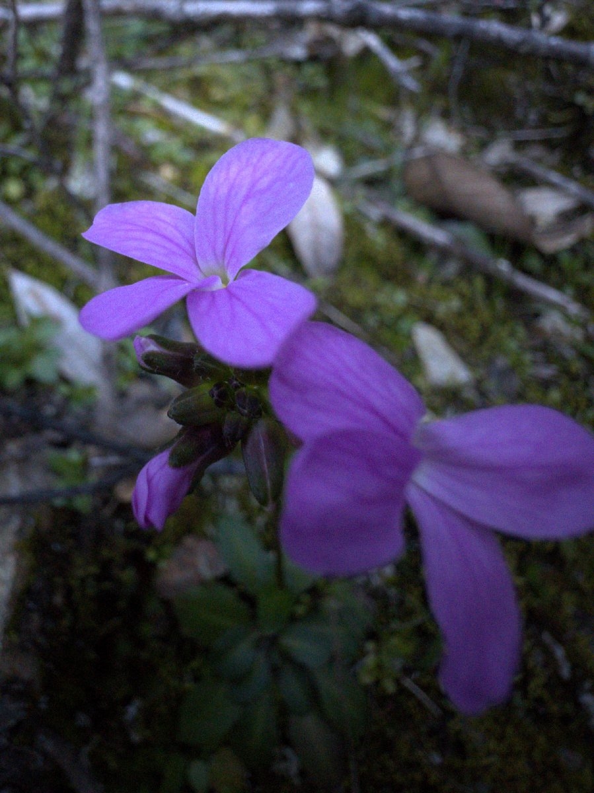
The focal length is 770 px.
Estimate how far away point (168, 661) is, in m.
0.103
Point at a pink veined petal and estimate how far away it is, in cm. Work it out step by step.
Pixel: (468, 604)
Opposite edges: (412, 484), (493, 704)
Size in the image = sqrt((493 - 412)^2 + (704 - 484)^2) = 234 px
Physical size: about 1.7 cm
Distance from the camera = focal length * physical size / size in the image = 770 * 1.7 / 234 = 5.6 cm
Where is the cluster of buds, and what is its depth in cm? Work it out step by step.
Pixel: (218, 414)
Opposite edges: (150, 336), (281, 487)
Size in the image = sqrt((281 - 150)^2 + (487 - 336)^2) = 200 px
Physical size: about 1.8 cm
Distance from the camera = focal length * physical size / size in the image = 770 * 1.8 / 200 = 6.9 cm
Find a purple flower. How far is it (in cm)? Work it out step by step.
Pixel: (212, 255)
Opposite edges: (102, 338), (312, 168)
Size in the image = sqrt((312 - 102)^2 + (338 - 168)^2) = 270 px
Physical size: about 2.2 cm
Distance from the camera = focal length * physical size / size in the image = 770 * 2.2 / 270 = 6.3 cm
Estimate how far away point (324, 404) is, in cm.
5.6
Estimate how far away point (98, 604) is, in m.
0.103
